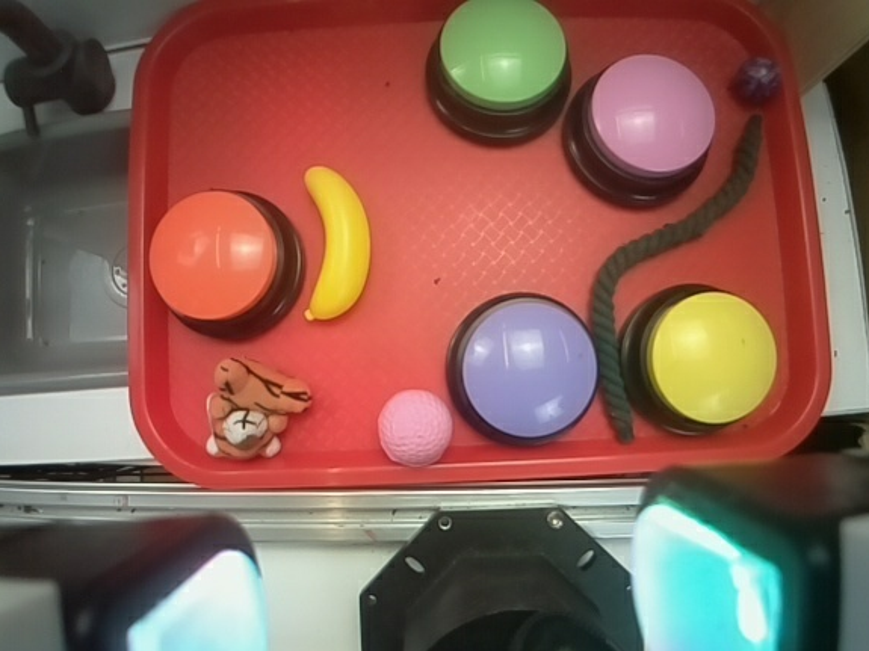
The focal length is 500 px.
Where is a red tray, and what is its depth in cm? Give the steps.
Position in the image: (259, 91)
Opposite edges: (130, 244), (818, 244)
Size in the image = 818 - 130 = 688 px
Physical size ≈ 42.0 cm
Distance = focal length × physical size / size in the image = 500 × 42.0 / 688 = 30.5 cm
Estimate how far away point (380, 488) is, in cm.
28.3
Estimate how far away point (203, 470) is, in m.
0.281
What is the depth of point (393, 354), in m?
0.297
